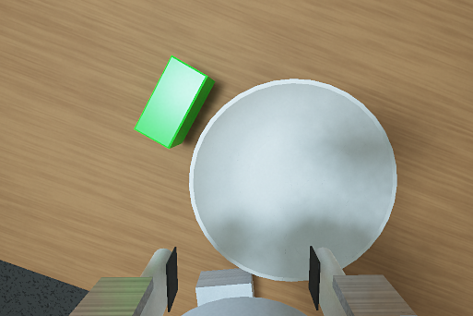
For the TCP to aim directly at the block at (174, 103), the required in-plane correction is 5.1 cm to the left and 8.5 cm up.
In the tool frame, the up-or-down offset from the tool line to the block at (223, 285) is 7.0 cm down.
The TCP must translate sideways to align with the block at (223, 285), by 1.8 cm to the left.
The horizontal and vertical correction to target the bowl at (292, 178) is 4.4 cm to the right and 1.9 cm up.
